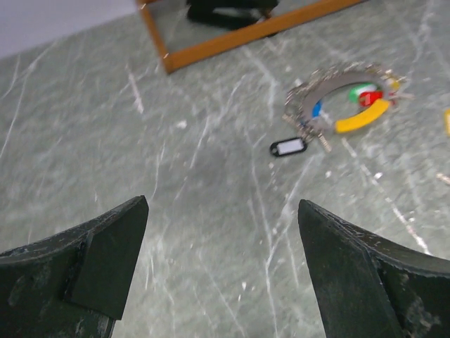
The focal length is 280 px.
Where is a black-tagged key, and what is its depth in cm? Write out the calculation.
Location: (287, 146)
Endpoints: (270, 151), (306, 143)
Apparent span = sqrt((306 - 270)**2 + (151 - 143)**2) = 37 px
Actual span ~ 4.7 cm
Distance from the camera = focal length * actual span / apparent span = 280 * 4.7 / 37 = 35.6 cm
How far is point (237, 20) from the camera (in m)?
0.440
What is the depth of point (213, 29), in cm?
46.1
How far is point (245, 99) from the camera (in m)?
0.395
